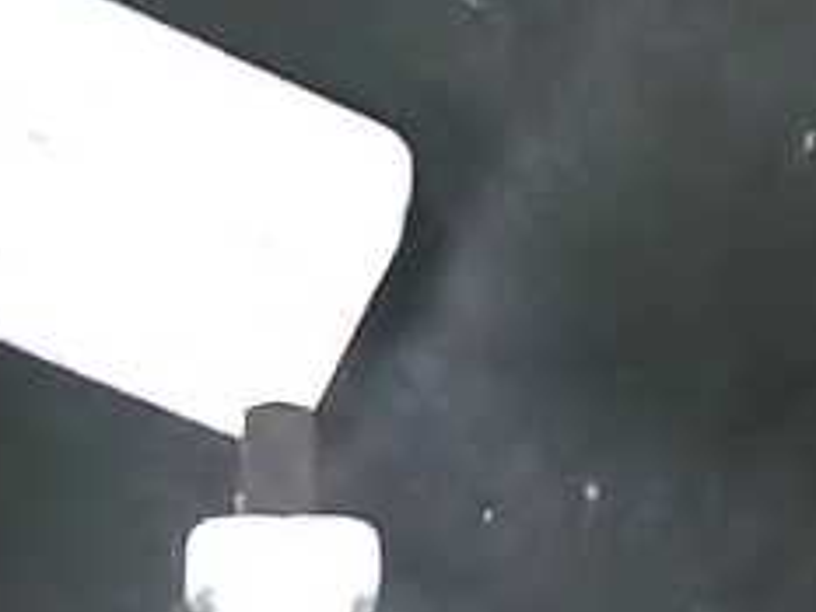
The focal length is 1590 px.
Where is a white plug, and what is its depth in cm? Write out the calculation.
Position in the image: (85, 183)
Edge pixels: (7, 341), (154, 23)
Size in pixels = √((154 - 7)² + (341 - 23)²) = 350 px
True size ≈ 3.3 cm
Depth = focal length · true size / size in pixels = 1590 · 3.3 / 350 = 15.0 cm
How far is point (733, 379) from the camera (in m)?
0.169
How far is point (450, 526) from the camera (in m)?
0.181
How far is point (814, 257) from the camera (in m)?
0.161
